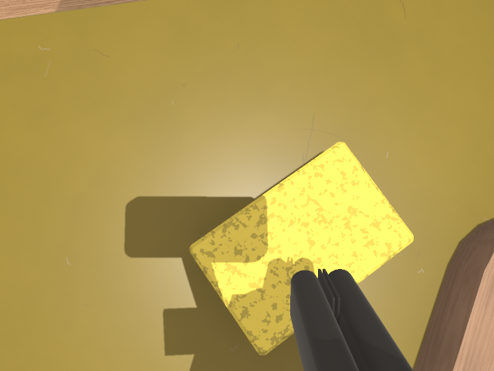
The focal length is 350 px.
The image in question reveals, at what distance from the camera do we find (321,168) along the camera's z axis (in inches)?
7.24

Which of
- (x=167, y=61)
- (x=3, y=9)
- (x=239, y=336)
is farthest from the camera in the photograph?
(x=3, y=9)

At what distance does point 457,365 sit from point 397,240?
0.07m

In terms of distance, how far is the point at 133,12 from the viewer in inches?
8.78

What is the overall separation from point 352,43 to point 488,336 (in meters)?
0.20

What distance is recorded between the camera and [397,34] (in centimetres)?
23.0

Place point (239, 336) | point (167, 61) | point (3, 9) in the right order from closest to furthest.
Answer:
1. point (239, 336)
2. point (167, 61)
3. point (3, 9)

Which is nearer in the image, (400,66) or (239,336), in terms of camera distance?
(239,336)

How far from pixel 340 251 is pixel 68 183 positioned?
160 mm

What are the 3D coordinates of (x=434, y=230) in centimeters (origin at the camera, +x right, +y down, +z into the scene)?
(11.5, 2.7, 21.3)

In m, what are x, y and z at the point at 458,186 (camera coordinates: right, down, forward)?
(0.132, 0.001, 0.218)

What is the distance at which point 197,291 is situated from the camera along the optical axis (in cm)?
20.1

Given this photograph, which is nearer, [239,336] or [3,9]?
[239,336]

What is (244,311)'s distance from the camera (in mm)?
172

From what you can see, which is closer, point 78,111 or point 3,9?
point 78,111

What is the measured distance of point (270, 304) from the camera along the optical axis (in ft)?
0.57

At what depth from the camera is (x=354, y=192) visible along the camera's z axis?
0.18 metres

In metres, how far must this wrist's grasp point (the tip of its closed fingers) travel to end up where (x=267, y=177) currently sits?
0.09

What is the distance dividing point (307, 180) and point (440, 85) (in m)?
0.12

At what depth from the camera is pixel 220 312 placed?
200 mm

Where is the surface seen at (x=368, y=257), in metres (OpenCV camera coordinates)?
(0.062, 0.037, 0.179)

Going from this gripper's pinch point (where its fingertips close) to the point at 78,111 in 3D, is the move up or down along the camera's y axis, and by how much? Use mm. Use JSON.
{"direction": "up", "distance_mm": 88}

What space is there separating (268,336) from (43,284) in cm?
13.0

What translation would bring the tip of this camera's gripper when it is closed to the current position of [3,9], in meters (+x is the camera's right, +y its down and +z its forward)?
(-0.670, -0.507, 0.785)

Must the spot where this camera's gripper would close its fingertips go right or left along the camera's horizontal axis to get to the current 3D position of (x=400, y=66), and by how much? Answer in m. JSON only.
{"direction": "right", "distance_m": 0.072}

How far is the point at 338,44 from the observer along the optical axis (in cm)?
22.7
